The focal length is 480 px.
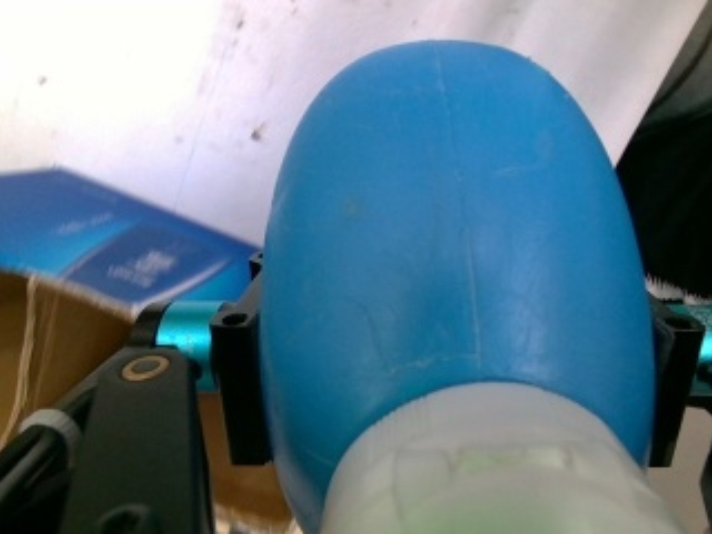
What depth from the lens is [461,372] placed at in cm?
6.3

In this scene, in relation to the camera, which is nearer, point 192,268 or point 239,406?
point 239,406

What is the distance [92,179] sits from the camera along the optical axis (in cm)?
38.3

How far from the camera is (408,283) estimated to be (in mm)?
69

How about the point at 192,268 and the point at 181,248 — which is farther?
the point at 181,248

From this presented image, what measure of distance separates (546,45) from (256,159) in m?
0.23

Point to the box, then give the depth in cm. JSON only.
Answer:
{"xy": [65, 252], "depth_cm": 25.8}

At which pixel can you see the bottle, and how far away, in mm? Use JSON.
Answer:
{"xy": [452, 243], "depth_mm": 69}

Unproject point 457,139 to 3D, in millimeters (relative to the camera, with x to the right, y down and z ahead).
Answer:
(16, -20, 76)

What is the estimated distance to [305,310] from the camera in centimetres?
7.2

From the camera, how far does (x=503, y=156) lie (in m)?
0.07

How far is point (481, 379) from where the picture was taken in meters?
0.06

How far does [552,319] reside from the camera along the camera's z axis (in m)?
0.07

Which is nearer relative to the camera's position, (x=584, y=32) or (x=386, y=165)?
(x=386, y=165)

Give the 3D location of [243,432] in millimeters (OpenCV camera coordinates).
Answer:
(-20, 30, 89)

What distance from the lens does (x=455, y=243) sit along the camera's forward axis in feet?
0.23

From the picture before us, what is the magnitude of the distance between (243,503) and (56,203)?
0.705 ft

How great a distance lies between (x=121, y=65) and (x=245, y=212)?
134 mm

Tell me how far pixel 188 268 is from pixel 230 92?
0.458 feet
